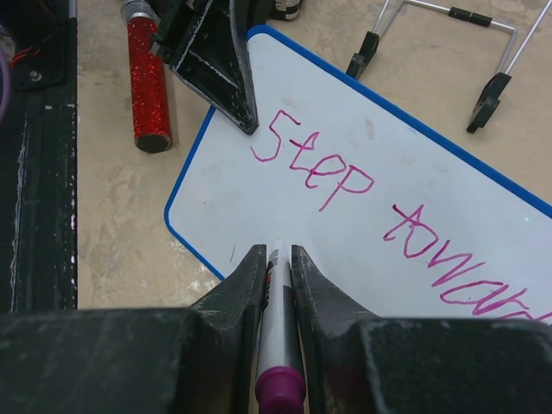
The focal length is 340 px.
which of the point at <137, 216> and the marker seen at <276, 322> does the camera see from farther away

The point at <137, 216>.

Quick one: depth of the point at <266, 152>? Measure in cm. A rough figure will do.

Around 28 centimeters.

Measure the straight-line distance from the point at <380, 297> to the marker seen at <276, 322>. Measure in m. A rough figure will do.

That's roughly 0.17 meters.

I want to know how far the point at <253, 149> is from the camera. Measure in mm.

It's about 282 millimeters away.

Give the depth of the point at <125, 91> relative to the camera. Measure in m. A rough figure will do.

Maybe 0.44 meters.

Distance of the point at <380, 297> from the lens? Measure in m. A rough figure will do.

0.25 meters or so.

